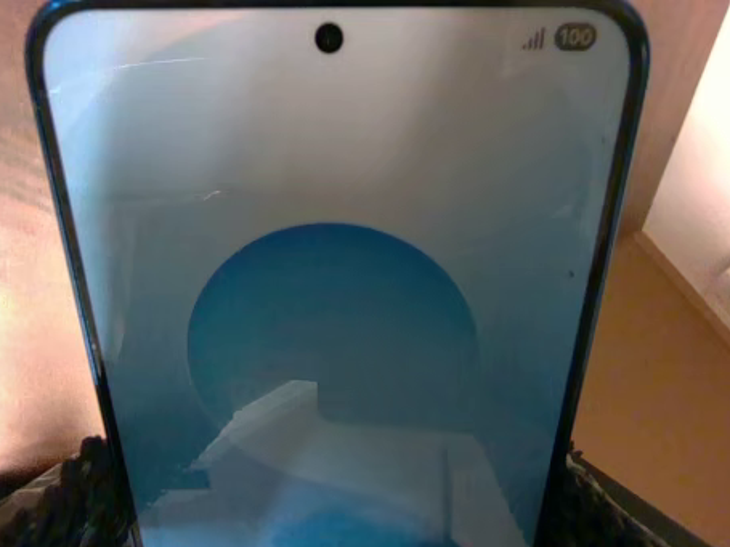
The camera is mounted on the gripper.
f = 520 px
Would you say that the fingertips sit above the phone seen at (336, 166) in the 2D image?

No.

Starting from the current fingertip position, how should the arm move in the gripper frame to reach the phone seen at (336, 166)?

It's 0.0 centimeters left, 5.7 centimeters up and 0.2 centimeters back.

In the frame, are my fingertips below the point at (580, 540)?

No.

